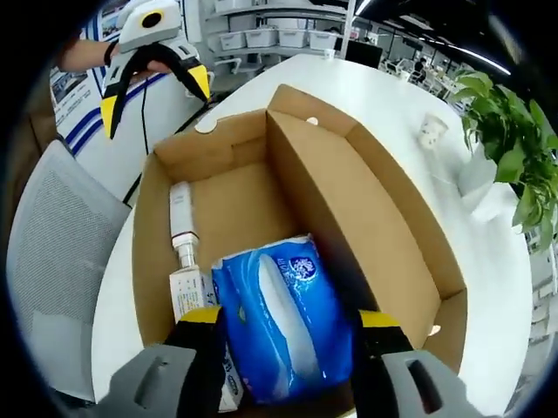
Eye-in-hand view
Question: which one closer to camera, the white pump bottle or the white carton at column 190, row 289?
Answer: The white carton

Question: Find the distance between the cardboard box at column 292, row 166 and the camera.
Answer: 6.7 inches

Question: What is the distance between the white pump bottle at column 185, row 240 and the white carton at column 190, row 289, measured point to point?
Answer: 2.8 inches

